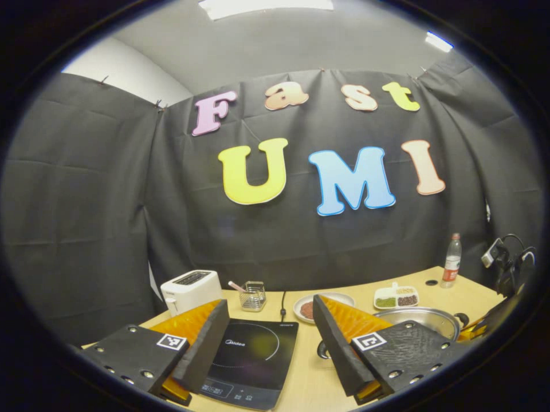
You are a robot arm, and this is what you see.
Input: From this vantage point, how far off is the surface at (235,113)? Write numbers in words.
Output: ninety-two centimetres
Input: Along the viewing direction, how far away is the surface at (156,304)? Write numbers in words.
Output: seventy-four centimetres
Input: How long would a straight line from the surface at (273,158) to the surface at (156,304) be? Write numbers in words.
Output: one hundred twelve centimetres
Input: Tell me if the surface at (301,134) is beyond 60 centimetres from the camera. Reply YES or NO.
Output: YES
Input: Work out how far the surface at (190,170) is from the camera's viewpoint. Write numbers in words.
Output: ninety-one centimetres
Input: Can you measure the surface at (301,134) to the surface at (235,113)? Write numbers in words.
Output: forty-two centimetres
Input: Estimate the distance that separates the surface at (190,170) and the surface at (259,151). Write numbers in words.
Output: thirty-nine centimetres
